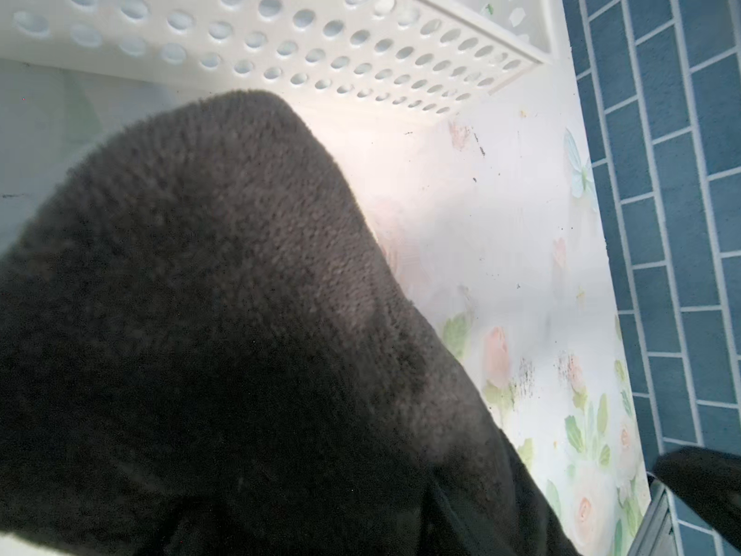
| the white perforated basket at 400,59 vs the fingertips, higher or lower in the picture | higher |
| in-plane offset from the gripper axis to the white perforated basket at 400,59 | 3.5 cm right, 11.1 cm up |
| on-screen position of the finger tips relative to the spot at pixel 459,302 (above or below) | below |
